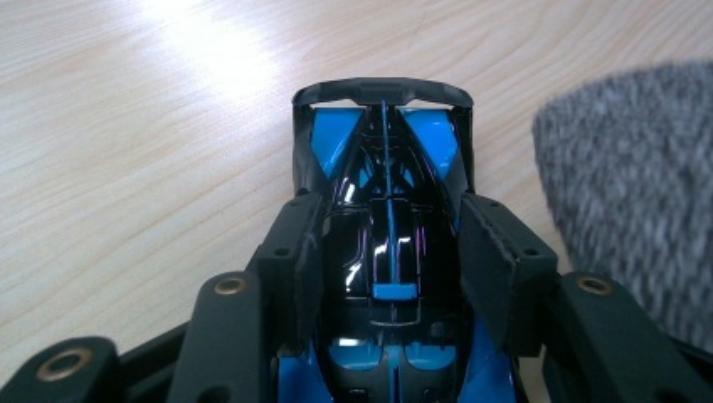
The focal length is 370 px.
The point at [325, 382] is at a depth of 0.082m.
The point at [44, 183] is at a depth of 0.151m.
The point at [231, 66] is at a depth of 0.199m.
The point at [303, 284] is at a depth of 0.074m.
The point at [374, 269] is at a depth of 0.088m.
